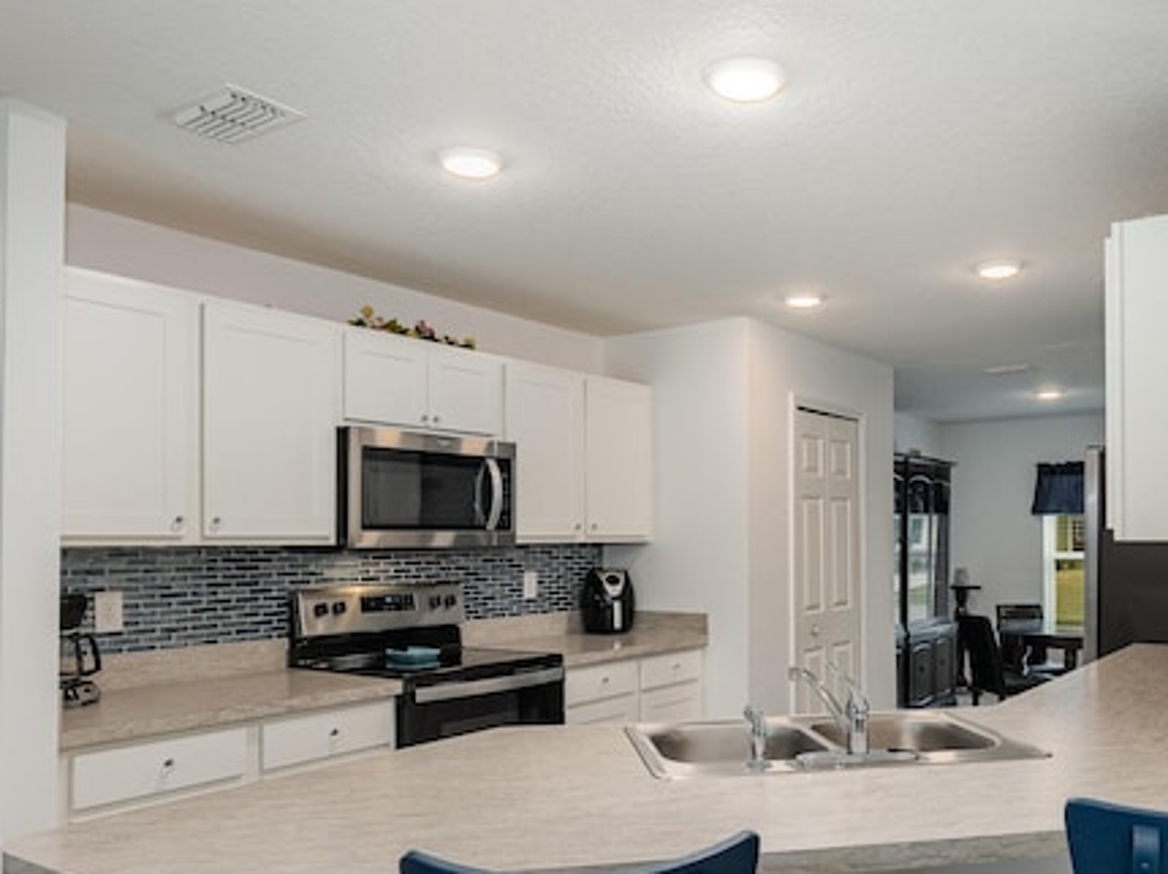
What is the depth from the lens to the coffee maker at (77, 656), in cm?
274.8
